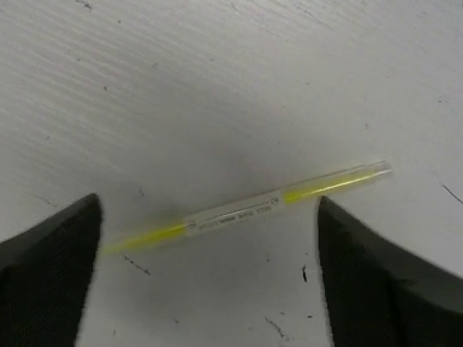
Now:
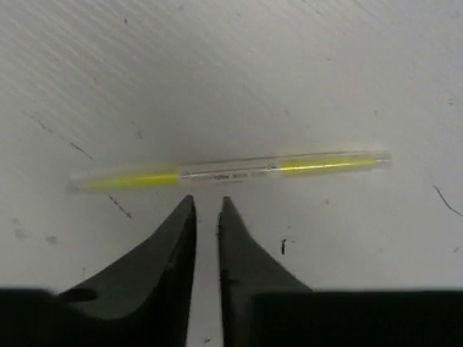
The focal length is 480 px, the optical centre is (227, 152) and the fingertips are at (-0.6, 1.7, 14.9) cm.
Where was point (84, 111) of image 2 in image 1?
[85, 181]
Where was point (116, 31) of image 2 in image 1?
[98, 99]
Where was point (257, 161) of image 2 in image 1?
[259, 197]
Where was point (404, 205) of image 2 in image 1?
[416, 210]
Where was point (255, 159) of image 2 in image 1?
[257, 195]
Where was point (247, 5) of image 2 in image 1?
[217, 49]
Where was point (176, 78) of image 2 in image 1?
[164, 132]
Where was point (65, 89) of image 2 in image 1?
[62, 164]
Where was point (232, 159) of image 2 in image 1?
[235, 199]
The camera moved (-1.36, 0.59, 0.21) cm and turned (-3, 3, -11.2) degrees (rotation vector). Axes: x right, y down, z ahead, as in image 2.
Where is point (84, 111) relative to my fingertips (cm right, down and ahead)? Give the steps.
Match in image 1: (85, 181)
Lens distortion: small
Corrected for the turn = (85, 181) rotated by (3, -3, 11.2) degrees = (57, 125)
Shift in x = 57 - 84 = -27 px
Pixels from centre = 57 - 227 = -170 px
Depth = (focal length * move right - pixels from centre * move ahead) / shift = (480 * (-1.36) - (-170) * 0.21) / (-27) = (-652.8 - (-35.7)) / (-27) = -617.1 / (-27) = 22.9 cm
Right of the camera = (x - centre x) * depth / focal length = (84 - 227) * 22.9 / 480 = -6.8 cm
Down from the camera = (y - centre y) * depth / focal length = (111 - 152) * 22.9 / 480 = -2.0 cm
From the fingertips = (right, down, depth) - fingertips = (-6.8, -2.0, 22.9) - (-0.6, 1.7, 14.9) = (-6.2, -3.7, 8.0) cm
Is that point where the fingertips would close? no
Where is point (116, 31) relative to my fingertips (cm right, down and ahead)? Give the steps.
Match in image 1: (98, 99)
Lens distortion: small
Corrected for the turn = (98, 99) rotated by (3, -3, 11.2) degrees = (85, 45)
Shift in x = 85 - 116 = -31 px
Pixels from centre = 85 - 227 = -142 px
Depth = (focal length * move right - pixels from centre * move ahead) / shift = (480 * (-1.36) - (-142) * 0.21) / (-31) = (-652.8 - (-29.82)) / (-31) = -622.98 / (-31) = 20.1 cm
Right of the camera = (x - centre x) * depth / focal length = (116 - 227) * 20.1 / 480 = -4.6 cm
Down from the camera = (y - centre y) * depth / focal length = (31 - 152) * 20.1 / 480 = -5.1 cm
From the fingertips = (right, down, depth) - fingertips = (-4.6, -5.1, 20.1) - (-0.6, 1.7, 14.9) = (-4.0, -6.8, 5.2) cm
Is that point where the fingertips would close? no
